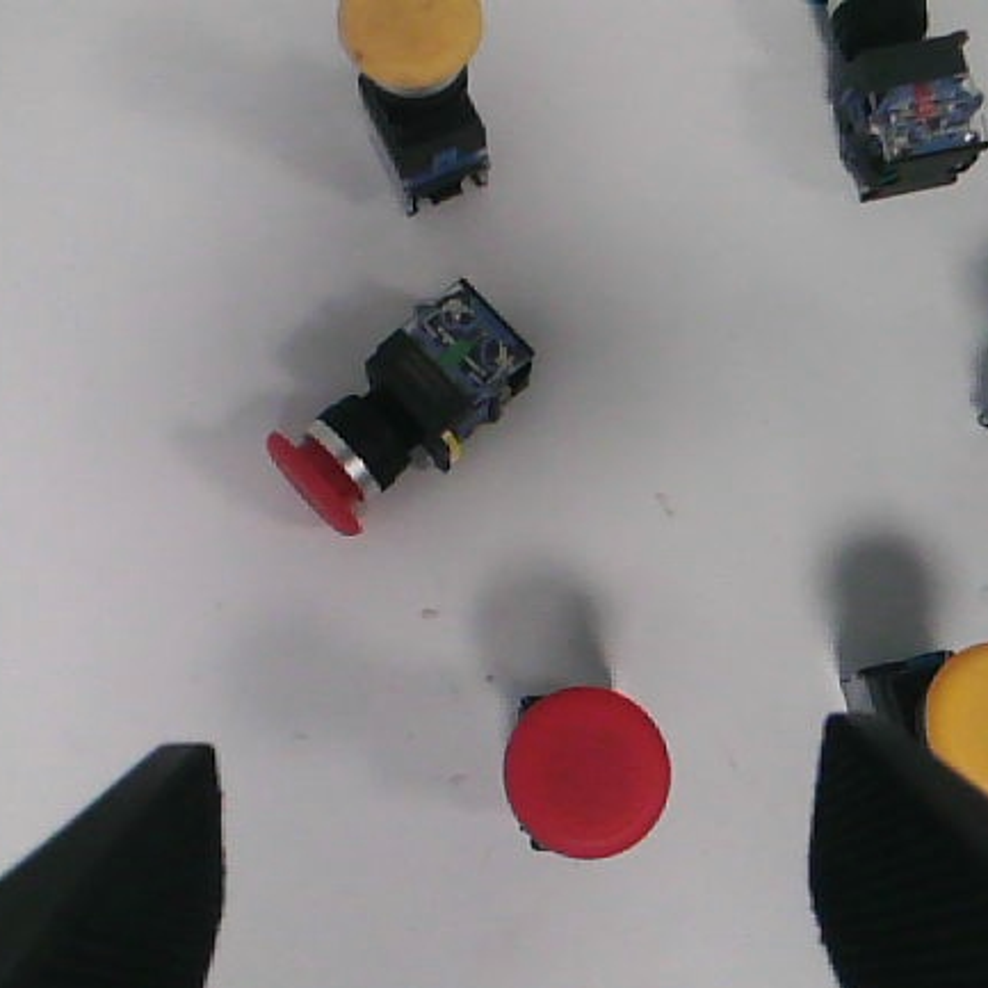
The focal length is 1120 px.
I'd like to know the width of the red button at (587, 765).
3.8 cm
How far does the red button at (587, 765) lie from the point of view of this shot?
25.9 cm
